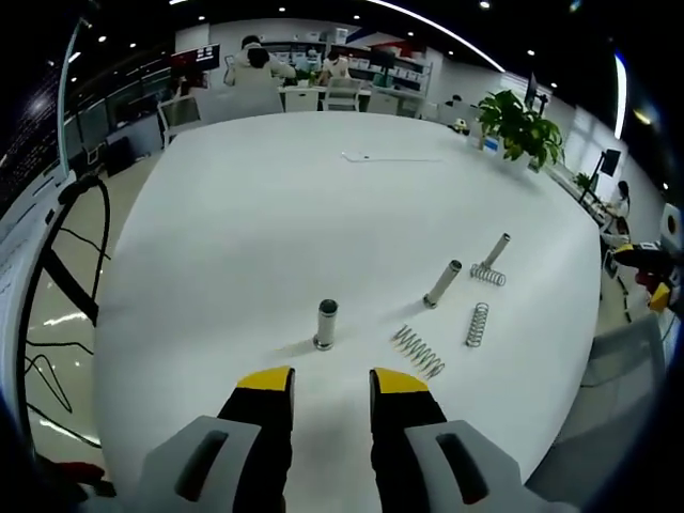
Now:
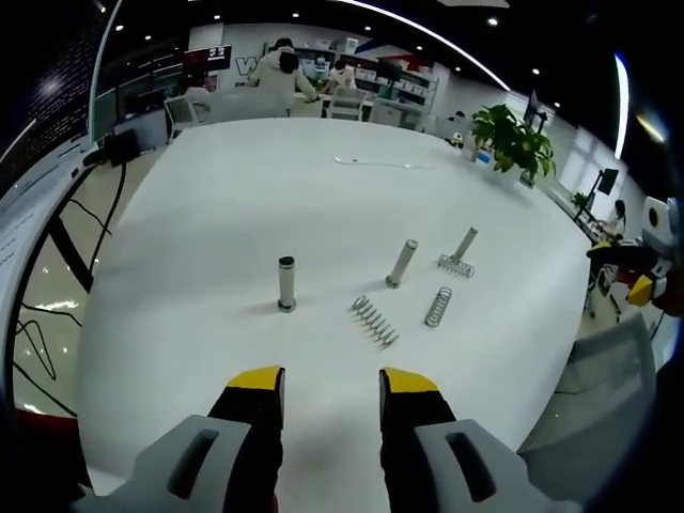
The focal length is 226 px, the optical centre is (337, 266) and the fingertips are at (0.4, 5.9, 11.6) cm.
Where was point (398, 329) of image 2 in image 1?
[441, 355]
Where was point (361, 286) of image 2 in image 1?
[399, 311]
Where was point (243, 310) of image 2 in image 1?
[278, 351]
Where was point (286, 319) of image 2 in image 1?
[326, 358]
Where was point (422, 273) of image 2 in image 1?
[456, 286]
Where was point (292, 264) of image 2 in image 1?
[335, 311]
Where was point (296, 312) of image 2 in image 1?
[336, 348]
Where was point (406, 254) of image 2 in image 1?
[448, 276]
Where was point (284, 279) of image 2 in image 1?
[325, 325]
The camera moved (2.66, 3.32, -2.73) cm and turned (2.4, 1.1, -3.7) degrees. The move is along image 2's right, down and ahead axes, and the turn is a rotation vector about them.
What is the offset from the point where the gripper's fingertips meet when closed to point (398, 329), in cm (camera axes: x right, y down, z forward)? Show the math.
Match in image 1: (441, 355)
Lens distortion: too large to triangulate
Estimated depth ≈ 20.1 cm
Right of the camera ≈ 5.8 cm
Down from the camera ≈ 5.9 cm
From the fingertips = (right, down, depth) − fingertips = (5.8, 5.9, 20.1) − (0.4, 5.9, 11.6) = (5.4, 0.0, 8.5) cm
Would closing now pinch that exact spot? no
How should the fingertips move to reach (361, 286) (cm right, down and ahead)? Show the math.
Match in image 1: (399, 311)
Lens distortion: small
With the camera's turn undone = (399, 311) rotated by (-2.4, -1.1, 3.7) degrees = (392, 324)
Disparity in y = 324 − 286 = 38 px
Pixels from centre = 324 − 266 = 58 px
Depth = (focal length × move down − pixels from centre × move ahead) ÷ disparity = (226 × 3.32 − 58 × (-2.73)) ÷ 38 = (750.32 − (-158.34)) ÷ 38 = 908.66 ÷ 38 = 23.9 cm
Right of the camera = (x − centre x) × depth ÷ focal length = (361 − 337) × 23.9 ÷ 226 = 2.5 cm
Down from the camera = (y − centre y) × depth ÷ focal length = (286 − 266) × 23.9 ÷ 226 = 2.1 cm
From the fingertips = (right, down, depth) − fingertips = (2.5, 2.1, 23.9) − (0.4, 5.9, 11.6) = (2.1, -3.8, 12.3) cm
Would closing now pinch that exact spot? no
